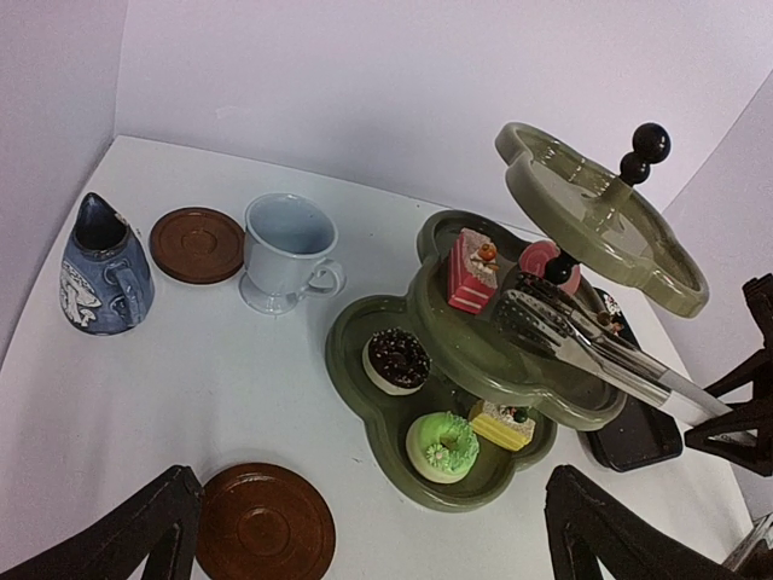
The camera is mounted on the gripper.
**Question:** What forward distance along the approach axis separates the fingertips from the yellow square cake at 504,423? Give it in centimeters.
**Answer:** 22.2

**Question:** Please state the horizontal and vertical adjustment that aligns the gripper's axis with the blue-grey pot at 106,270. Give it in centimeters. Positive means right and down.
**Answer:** (-21.0, 2.1)

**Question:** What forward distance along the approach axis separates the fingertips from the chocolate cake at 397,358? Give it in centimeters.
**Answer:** 26.2

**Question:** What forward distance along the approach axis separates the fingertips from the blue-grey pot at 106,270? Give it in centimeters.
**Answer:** 19.2

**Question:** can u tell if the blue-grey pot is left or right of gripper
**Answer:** left

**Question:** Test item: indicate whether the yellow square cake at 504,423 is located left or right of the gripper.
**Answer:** right

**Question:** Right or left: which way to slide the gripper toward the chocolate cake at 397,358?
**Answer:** right

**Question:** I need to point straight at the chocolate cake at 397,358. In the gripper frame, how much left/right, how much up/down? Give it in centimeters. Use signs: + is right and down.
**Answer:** (2.3, 14.5)

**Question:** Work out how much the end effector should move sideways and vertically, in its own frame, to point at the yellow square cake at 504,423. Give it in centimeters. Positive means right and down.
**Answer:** (12.9, 20.0)

